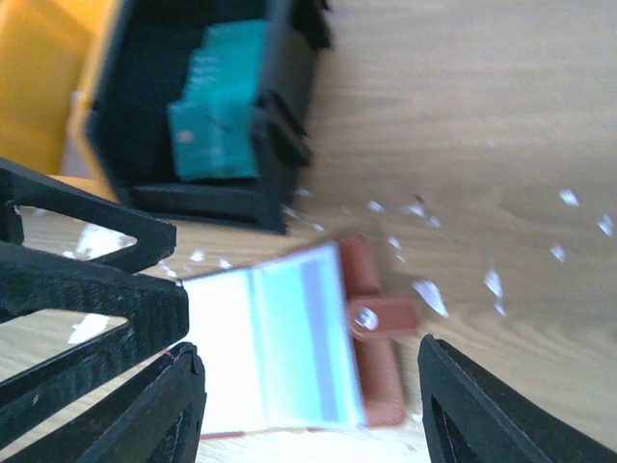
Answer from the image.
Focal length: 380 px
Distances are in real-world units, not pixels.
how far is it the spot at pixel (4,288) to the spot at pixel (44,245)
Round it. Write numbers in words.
twenty-nine centimetres
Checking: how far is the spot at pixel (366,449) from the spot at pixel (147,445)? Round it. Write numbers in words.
seventeen centimetres
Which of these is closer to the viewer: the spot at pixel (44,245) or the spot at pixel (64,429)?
the spot at pixel (64,429)
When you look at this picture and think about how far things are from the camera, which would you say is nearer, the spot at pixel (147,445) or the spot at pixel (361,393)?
the spot at pixel (147,445)
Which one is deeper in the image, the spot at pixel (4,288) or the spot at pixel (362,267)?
the spot at pixel (362,267)
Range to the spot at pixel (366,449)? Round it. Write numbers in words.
twenty-one centimetres
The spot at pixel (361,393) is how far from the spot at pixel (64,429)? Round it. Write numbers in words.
fifteen centimetres
